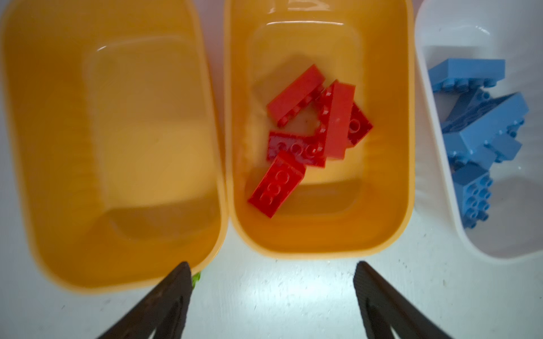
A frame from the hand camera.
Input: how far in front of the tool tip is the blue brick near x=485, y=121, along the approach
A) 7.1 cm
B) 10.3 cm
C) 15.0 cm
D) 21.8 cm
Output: B
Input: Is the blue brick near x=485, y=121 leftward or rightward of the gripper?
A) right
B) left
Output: A
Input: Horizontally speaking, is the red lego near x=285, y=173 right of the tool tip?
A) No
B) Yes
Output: B
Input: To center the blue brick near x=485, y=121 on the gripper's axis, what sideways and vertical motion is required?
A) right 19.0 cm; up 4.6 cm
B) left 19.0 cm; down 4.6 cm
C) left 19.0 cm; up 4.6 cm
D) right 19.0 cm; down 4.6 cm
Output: A
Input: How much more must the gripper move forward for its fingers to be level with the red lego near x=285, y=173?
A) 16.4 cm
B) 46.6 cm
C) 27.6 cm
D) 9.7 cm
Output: D
